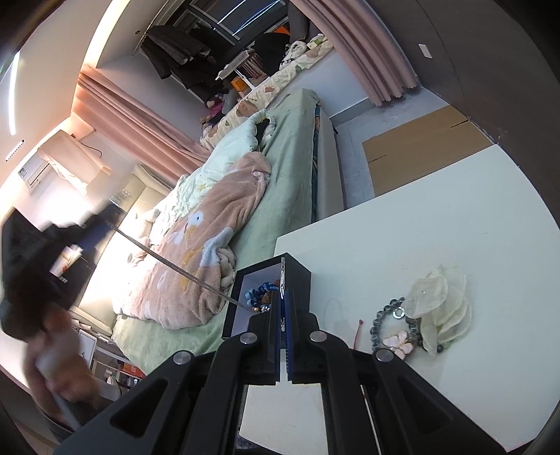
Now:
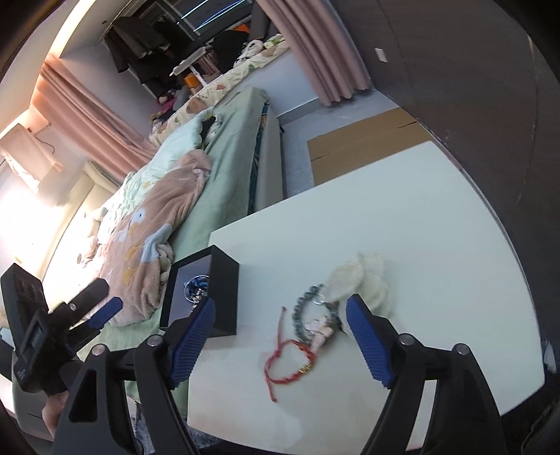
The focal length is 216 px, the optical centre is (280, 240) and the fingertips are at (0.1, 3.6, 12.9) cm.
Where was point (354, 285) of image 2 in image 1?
[439, 300]
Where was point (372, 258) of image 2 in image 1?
[452, 271]
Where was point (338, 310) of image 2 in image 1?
[420, 326]
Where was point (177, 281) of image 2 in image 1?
[243, 287]
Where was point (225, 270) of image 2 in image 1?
[299, 279]
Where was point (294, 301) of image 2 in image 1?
[373, 315]
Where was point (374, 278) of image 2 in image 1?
[457, 293]
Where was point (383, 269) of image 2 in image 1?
[465, 283]
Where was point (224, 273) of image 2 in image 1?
[298, 283]
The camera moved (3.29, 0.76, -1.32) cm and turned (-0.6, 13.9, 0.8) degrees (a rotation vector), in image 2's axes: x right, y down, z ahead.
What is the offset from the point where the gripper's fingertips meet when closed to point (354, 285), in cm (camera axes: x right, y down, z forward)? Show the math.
In image 1: (439, 300)
Lens distortion: too large to triangulate
Depth ≈ 18.6 cm
Right of the camera ≈ 6.8 cm
Down from the camera ≈ 4.1 cm
Offset = (right, down, depth) - fingertips = (6.8, 4.1, 18.6) - (0.1, 3.6, 12.9) = (6.7, 0.5, 5.7) cm
Between the fingers? no
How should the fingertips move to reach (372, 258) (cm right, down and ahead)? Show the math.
In image 1: (452, 271)
Lens distortion: too large to triangulate
Depth ≈ 21.6 cm
Right of the camera ≈ 9.9 cm
Down from the camera ≈ 2.0 cm
Offset = (right, down, depth) - fingertips = (9.9, 2.0, 21.6) - (0.1, 3.6, 12.9) = (9.8, -1.6, 8.7) cm
Between the fingers? no
